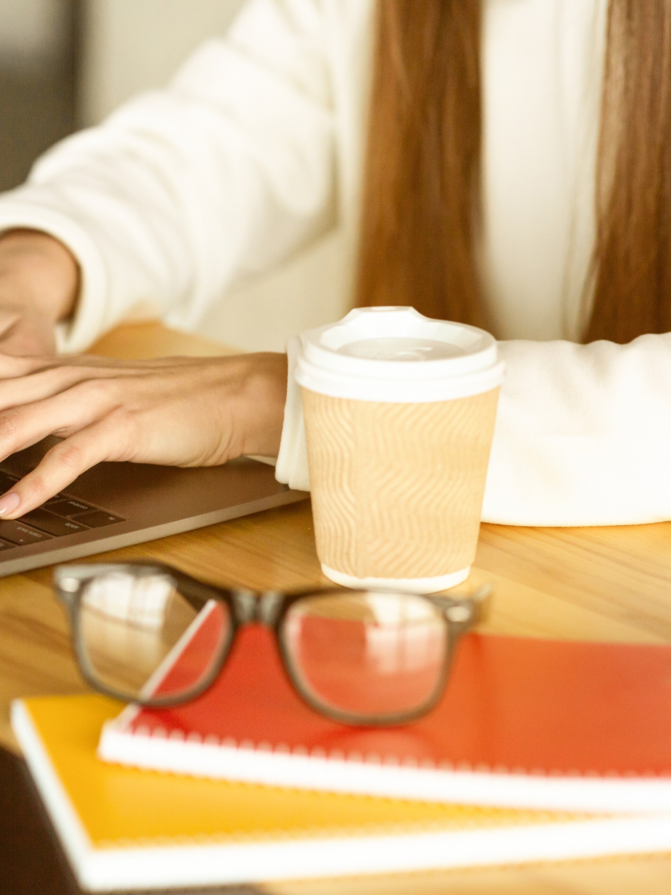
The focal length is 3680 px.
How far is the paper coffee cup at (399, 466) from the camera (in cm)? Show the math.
Edges: (402, 307), (402, 590)
Actual size ~ 11.1 cm
Size in the image = 590 - 307 = 283 px
Distance from the camera = focal length * actual size / size in the image = 3680 * 11.1 / 283 = 144.3 cm
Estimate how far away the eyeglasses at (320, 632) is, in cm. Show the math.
Edges: (55, 583), (483, 613)
Actual size ~ 15.6 cm
Size in the image = sqrt((483 - 55)**2 + (613 - 583)**2) = 429 px
Distance from the camera = focal length * actual size / size in the image = 3680 * 15.6 / 429 = 133.8 cm
